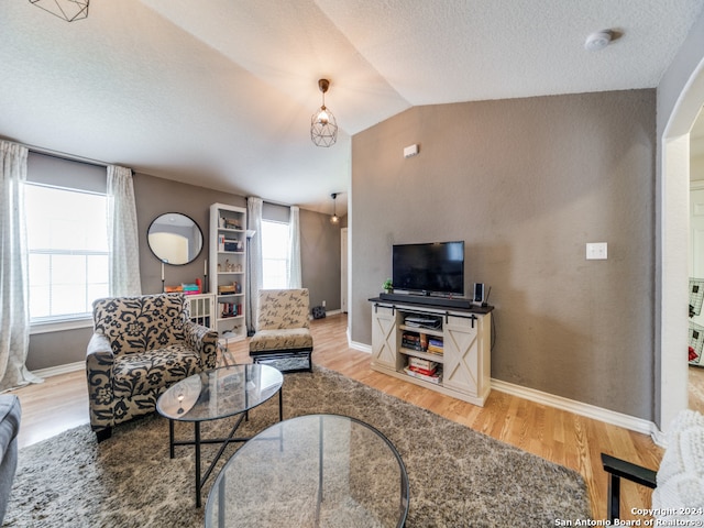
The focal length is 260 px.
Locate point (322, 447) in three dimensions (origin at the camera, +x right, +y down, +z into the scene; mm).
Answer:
(-172, 1080, 1517)

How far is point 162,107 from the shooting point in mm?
2555

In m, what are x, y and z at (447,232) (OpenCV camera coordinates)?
(1.00, -0.33, 2.71)

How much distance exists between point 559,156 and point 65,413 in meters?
4.56

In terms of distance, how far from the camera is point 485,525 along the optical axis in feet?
3.84

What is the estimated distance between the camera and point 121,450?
163 centimetres

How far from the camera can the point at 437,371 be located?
2.60 meters

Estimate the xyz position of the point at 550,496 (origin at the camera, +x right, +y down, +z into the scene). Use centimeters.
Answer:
(101, 118, 130)

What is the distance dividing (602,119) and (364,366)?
3.07 m

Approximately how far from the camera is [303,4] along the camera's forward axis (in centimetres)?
175

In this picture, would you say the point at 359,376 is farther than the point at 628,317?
Yes

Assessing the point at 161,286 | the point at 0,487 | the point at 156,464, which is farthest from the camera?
the point at 161,286

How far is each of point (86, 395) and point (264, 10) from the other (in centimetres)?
357

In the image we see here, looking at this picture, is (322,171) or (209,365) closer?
(209,365)

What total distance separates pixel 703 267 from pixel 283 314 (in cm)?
485

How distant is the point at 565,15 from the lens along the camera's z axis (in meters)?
1.42

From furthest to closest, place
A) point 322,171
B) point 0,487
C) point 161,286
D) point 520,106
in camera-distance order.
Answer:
point 322,171 → point 161,286 → point 520,106 → point 0,487

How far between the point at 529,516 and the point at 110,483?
7.03ft

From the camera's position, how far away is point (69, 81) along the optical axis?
84.1 inches

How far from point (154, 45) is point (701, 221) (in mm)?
5734

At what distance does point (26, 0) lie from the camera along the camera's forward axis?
1601 mm

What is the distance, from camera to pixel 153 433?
1.78m
